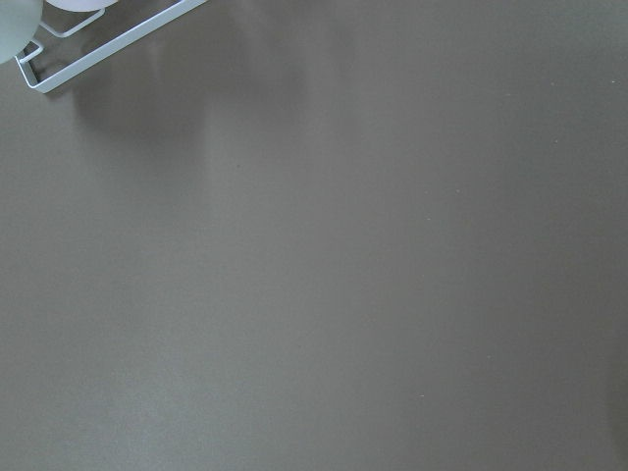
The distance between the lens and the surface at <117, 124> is 37.9cm.
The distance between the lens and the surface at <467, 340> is 35.0cm.
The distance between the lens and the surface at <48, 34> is 38.0cm.
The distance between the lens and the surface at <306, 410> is 36.5cm.
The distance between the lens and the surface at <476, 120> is 34.7cm.
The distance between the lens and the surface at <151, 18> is 36.2cm.
